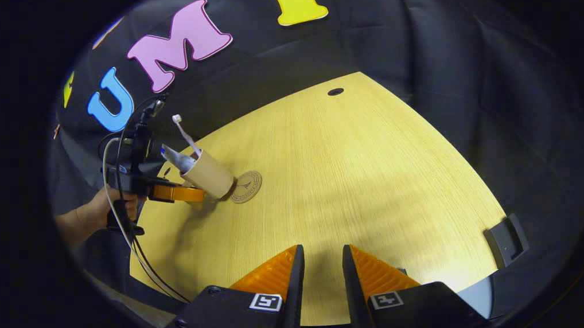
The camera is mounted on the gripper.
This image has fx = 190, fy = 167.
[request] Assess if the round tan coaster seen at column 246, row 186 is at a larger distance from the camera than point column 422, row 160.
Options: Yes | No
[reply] Yes
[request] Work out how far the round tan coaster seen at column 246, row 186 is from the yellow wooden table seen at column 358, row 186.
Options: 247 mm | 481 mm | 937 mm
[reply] 247 mm
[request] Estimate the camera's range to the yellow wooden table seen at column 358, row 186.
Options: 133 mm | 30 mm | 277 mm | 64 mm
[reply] 277 mm
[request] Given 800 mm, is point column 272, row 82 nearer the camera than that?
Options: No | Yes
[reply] Yes
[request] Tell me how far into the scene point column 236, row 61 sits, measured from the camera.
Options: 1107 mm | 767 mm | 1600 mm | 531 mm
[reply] 531 mm
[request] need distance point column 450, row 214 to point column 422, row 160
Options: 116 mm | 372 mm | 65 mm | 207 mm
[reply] 116 mm
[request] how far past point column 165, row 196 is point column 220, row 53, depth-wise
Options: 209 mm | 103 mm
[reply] 209 mm
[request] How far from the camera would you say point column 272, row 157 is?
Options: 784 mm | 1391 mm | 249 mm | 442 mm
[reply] 442 mm
